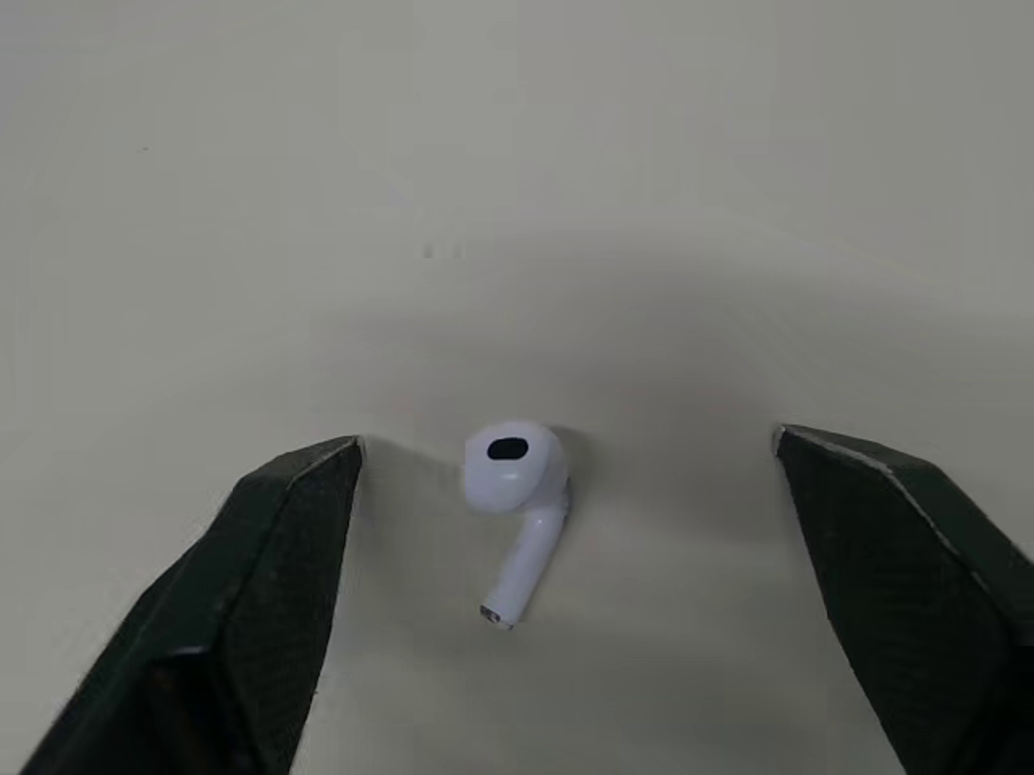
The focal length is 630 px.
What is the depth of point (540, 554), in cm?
10.1
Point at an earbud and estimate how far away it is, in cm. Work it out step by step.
Position in the image: (514, 469)
Opposite edges: (516, 422), (516, 622)
Apparent span = 622 − 422 = 200 px
Actual span ≈ 3.2 cm
Depth = focal length × actual span / apparent span = 630 × 3.2 / 200 = 10.1 cm
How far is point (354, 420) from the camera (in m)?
0.110
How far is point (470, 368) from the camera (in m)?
0.111
